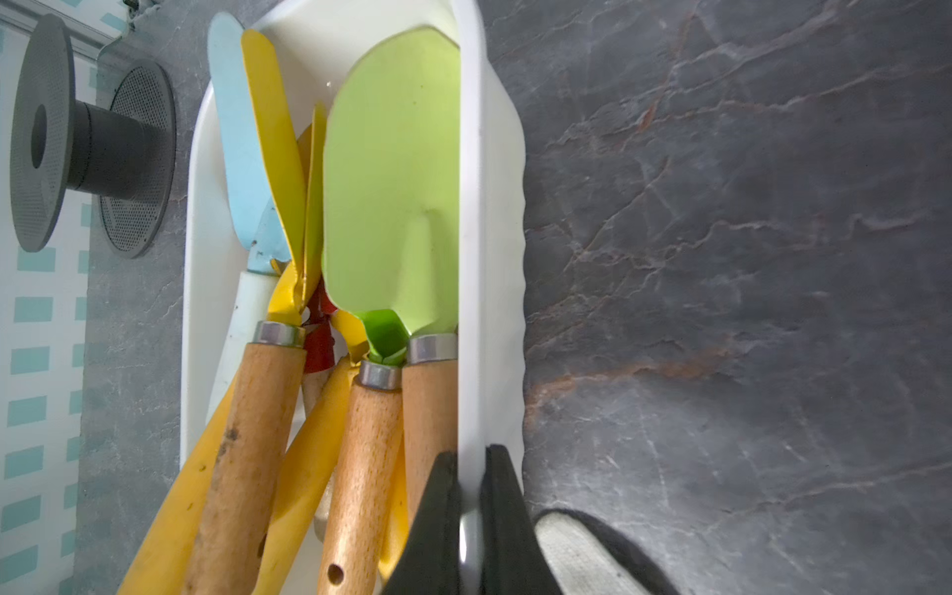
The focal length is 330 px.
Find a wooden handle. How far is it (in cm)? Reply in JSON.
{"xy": [229, 542], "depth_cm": 11.4}
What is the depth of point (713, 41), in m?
0.12
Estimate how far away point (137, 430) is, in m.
0.34
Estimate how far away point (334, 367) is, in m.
0.14
